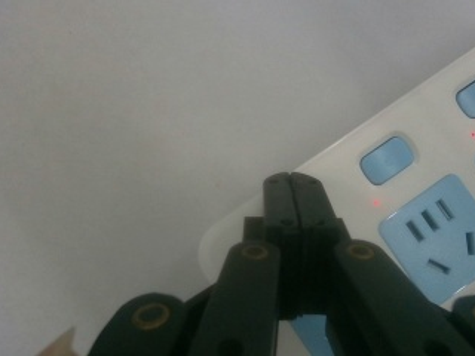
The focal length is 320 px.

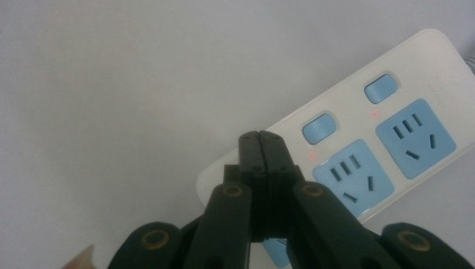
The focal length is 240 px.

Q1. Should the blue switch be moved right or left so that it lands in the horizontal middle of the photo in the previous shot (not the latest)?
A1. left

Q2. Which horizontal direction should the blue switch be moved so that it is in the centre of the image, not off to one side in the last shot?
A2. left

